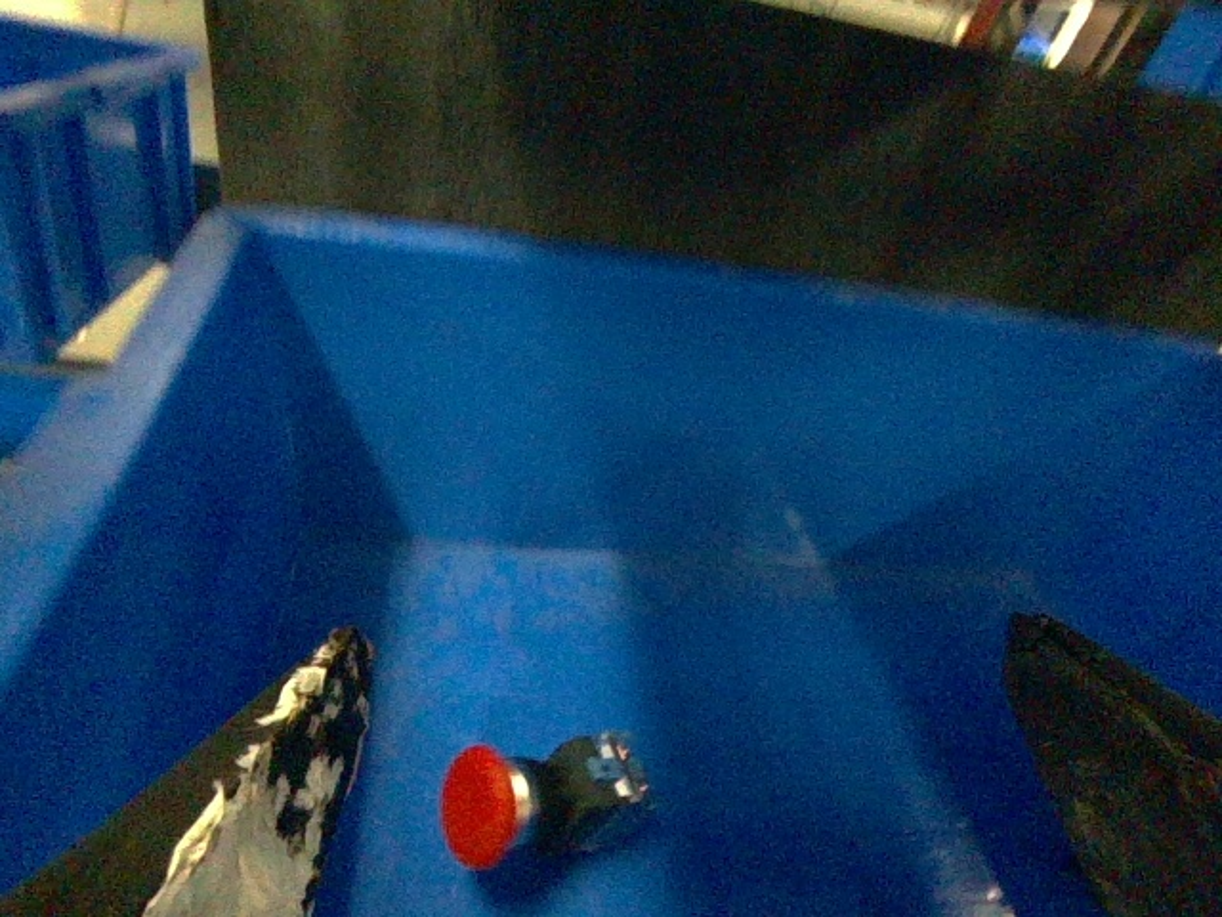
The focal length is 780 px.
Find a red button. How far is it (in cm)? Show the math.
Position in the image: (482, 830)
Edge pixels: (480, 746), (480, 868)
Size in the image = 868 − 746 = 122 px
True size ≈ 3.9 cm
Distance = focal length × true size / size in the image = 780 × 3.9 / 122 = 24.9 cm
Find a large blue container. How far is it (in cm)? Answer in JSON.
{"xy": [736, 516], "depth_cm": 41.2}
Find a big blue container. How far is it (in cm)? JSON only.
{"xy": [96, 142], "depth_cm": 53.2}
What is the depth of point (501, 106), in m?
0.286
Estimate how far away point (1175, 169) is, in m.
0.341
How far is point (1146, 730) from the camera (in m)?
0.080
